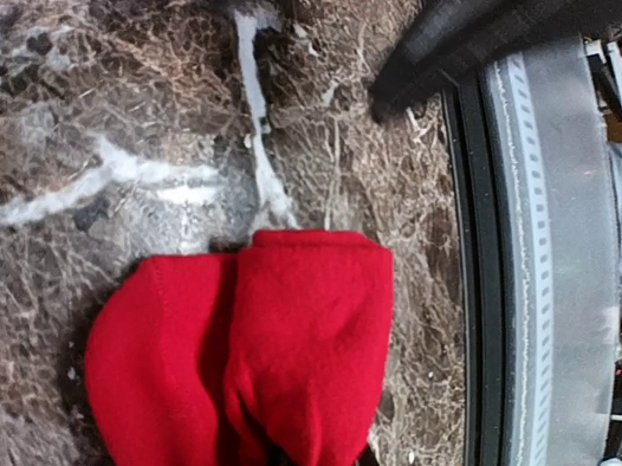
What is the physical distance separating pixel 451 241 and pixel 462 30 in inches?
4.33

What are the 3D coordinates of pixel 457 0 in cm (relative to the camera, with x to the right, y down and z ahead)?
(2.9, -4.7, 6.9)

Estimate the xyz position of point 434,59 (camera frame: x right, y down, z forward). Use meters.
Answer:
(0.022, -0.031, 0.067)

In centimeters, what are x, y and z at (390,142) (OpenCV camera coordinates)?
(2.8, -3.2, 14.0)

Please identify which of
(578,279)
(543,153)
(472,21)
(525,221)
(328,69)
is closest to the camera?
(472,21)

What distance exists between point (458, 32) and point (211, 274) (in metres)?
0.069

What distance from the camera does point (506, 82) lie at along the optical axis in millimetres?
215

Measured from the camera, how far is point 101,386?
0.225 ft

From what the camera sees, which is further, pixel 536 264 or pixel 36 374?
pixel 536 264

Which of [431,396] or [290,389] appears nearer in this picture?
[290,389]

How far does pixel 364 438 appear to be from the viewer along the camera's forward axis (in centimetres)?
7.7

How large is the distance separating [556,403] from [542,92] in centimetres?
24.1

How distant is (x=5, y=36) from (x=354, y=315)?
0.319 ft

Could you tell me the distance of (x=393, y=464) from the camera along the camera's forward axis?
5.14 inches

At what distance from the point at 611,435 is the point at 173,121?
31.42 inches

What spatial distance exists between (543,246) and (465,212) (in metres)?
0.104

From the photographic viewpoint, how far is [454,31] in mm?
66

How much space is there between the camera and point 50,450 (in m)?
0.063

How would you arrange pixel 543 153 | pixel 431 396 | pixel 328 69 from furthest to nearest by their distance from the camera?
1. pixel 543 153
2. pixel 431 396
3. pixel 328 69

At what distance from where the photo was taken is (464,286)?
0.167m

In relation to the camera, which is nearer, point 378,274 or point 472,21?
point 472,21

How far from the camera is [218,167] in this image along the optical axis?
0.314ft

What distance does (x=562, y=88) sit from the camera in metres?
0.325
